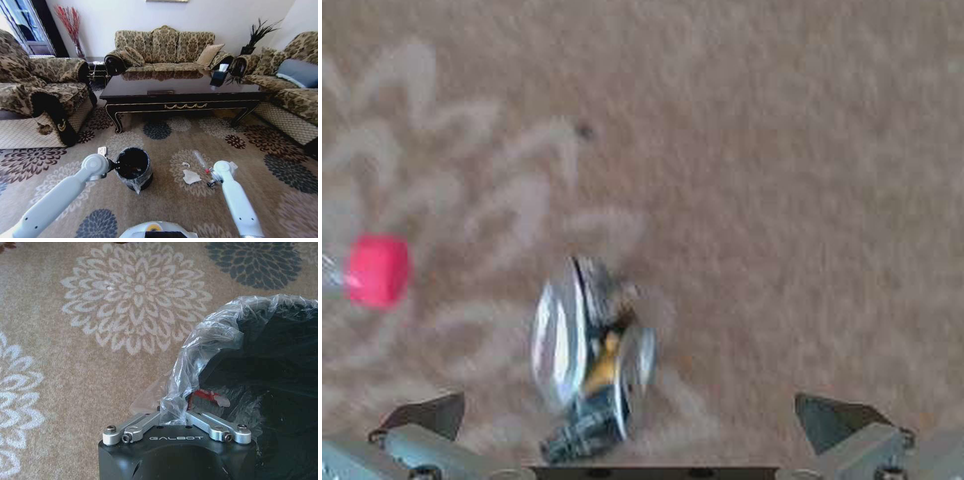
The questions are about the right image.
<question>Is the spot at [331, 314] farther from the camera than the silvery scrap at [589, 349], or is it the other way around?</question>
<answer>the spot at [331, 314]</answer>
<question>Less than 200 millimetres from the camera: is that where the spot at [518, 76] is? (yes/no)</question>
<answer>no</answer>
<question>What's the depth of the spot at [861, 119] in this frame? Don't use digits.</question>
<answer>three hundred seventy-seven millimetres</answer>
